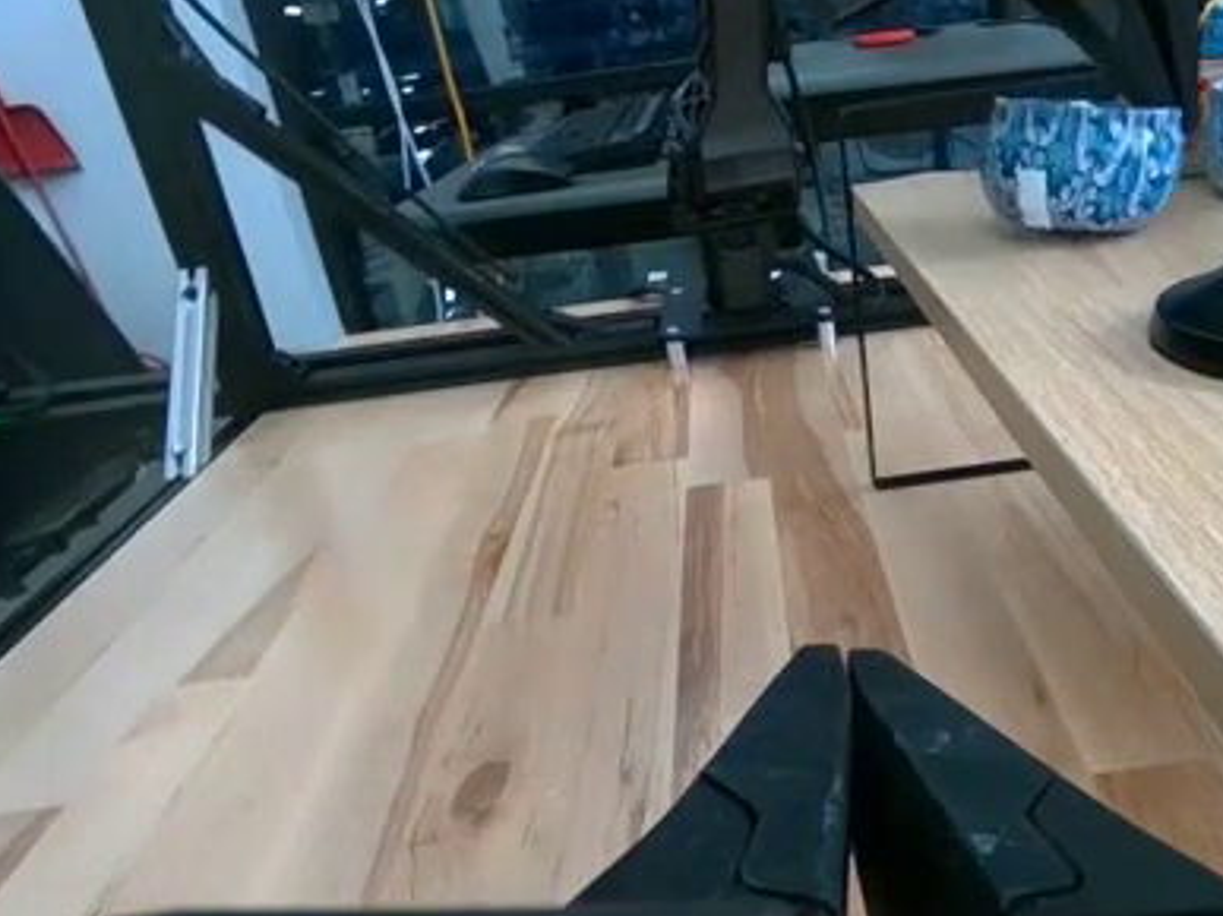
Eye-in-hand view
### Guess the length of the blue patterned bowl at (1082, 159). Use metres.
about 0.060 m

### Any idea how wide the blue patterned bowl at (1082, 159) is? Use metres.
about 0.038 m

